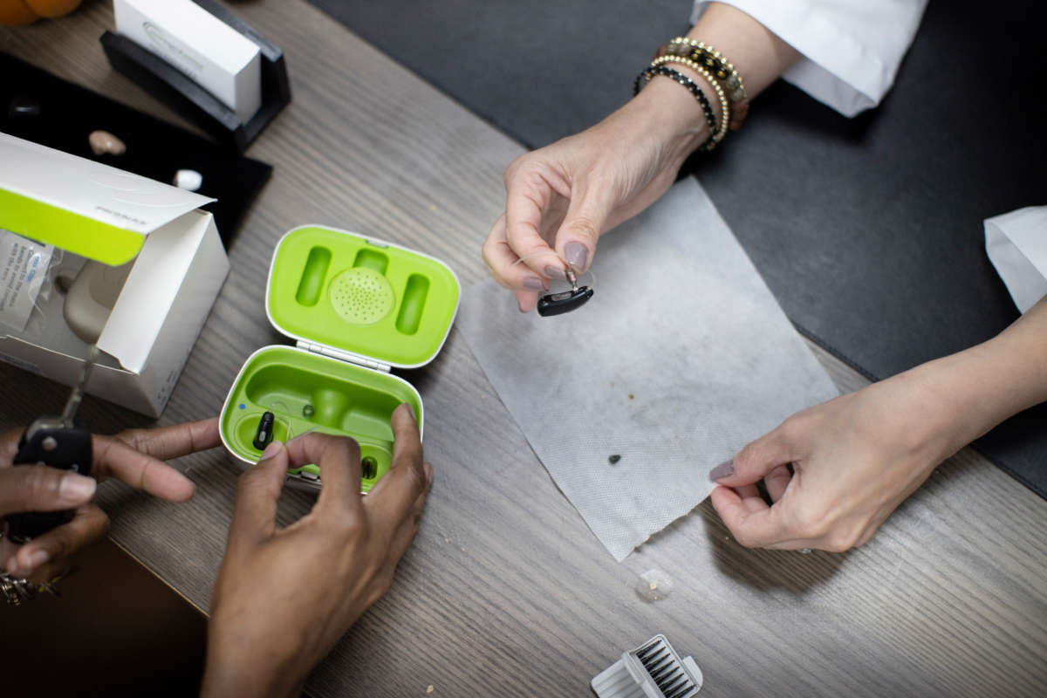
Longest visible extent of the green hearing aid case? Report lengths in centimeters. Physically, the green hearing aid case is about 12.6 cm in length.
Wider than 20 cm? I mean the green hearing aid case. no
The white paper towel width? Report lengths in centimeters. To fit around the white paper towel, the fingers should spread 14.9 cm.
